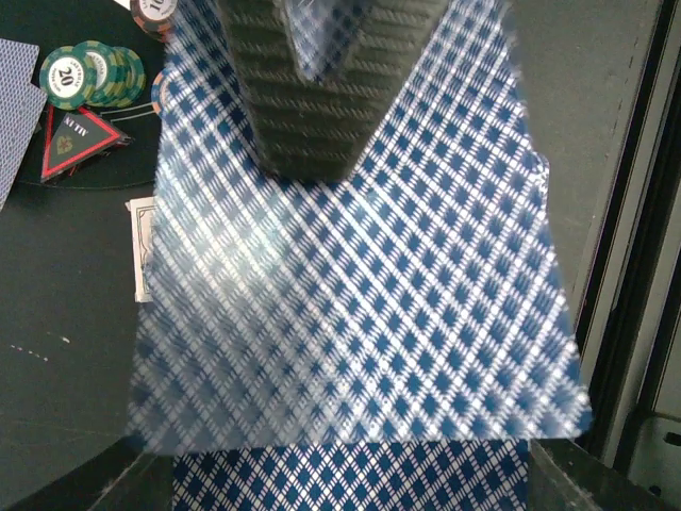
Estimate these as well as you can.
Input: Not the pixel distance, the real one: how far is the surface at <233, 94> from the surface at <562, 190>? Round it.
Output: 0.22 metres.
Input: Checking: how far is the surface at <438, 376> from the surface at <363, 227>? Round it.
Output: 0.03 metres.
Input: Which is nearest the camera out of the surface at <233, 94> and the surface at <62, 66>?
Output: The surface at <233, 94>.
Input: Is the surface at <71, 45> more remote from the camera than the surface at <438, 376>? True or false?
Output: True.
